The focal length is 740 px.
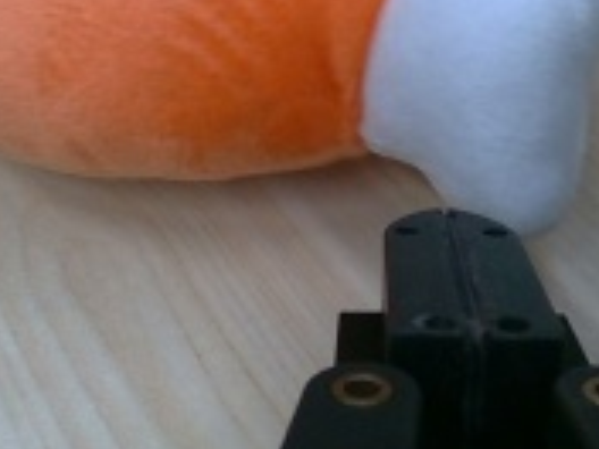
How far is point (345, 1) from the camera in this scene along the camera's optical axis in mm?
106

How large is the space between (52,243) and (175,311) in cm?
3.0

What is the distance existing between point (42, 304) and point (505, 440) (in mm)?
96

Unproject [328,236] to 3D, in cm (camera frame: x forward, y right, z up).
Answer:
(13.6, 0.6, -0.2)

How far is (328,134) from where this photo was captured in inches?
4.57

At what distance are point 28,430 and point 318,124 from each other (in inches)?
2.82

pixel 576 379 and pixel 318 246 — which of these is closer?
pixel 576 379

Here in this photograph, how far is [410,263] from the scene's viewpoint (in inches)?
3.36

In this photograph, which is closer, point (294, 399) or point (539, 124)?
point (539, 124)

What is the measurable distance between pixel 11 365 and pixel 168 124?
0.055m

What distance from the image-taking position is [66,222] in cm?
14.8

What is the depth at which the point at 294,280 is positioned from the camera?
0.134m

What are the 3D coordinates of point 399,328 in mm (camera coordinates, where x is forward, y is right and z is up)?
(73, 10, -10)

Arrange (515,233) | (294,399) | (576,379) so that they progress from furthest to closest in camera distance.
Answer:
(294,399) > (515,233) > (576,379)

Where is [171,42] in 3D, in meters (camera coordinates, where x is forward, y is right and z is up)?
(0.108, -0.018, 0.026)

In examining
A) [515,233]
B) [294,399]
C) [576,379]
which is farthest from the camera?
[294,399]

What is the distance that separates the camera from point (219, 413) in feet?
0.410

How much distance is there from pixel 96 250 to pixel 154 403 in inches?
1.30

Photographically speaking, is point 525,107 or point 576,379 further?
point 525,107

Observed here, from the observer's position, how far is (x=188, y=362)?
130mm

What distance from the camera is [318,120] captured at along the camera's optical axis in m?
0.114

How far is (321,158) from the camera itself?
0.122 meters

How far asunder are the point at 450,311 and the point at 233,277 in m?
0.066
